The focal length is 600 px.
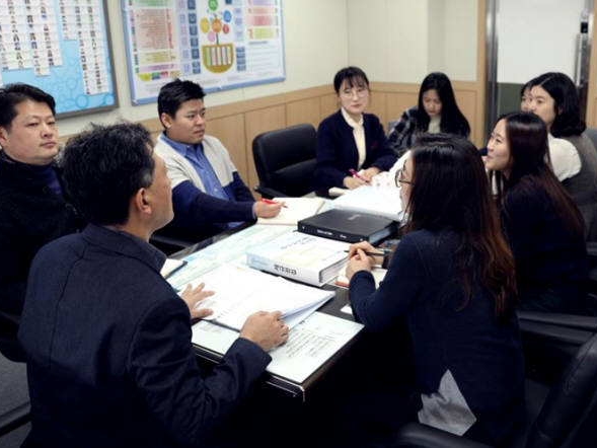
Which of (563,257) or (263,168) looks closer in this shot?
(563,257)

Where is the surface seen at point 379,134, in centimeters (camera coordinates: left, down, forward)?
(-47, -52, 345)

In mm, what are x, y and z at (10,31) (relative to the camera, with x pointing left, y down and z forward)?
(1467, -979, 3055)

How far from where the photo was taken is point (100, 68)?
3538 millimetres

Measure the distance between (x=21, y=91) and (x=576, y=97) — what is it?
2.45 metres

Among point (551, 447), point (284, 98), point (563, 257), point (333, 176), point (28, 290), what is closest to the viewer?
point (551, 447)

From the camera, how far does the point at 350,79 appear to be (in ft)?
10.8

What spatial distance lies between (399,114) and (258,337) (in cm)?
444

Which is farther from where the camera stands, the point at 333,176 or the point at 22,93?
the point at 333,176

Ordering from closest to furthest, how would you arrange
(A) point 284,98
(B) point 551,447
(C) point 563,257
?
1. (B) point 551,447
2. (C) point 563,257
3. (A) point 284,98

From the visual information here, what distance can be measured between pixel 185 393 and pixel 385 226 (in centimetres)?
114

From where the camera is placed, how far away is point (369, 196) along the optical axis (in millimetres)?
2515

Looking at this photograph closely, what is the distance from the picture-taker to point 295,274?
1810mm

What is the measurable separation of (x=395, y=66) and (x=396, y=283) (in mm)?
4296

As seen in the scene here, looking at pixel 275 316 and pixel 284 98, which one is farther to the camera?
pixel 284 98

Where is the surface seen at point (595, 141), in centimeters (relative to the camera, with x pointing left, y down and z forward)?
(-167, -47, 337)

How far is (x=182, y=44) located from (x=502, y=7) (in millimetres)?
2762

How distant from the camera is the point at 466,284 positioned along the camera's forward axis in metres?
1.39

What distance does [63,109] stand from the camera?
3.34 meters

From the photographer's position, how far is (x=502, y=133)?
7.16 ft

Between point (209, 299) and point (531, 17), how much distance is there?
14.4ft

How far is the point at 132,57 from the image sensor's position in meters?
3.74

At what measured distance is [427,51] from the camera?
5.13 meters
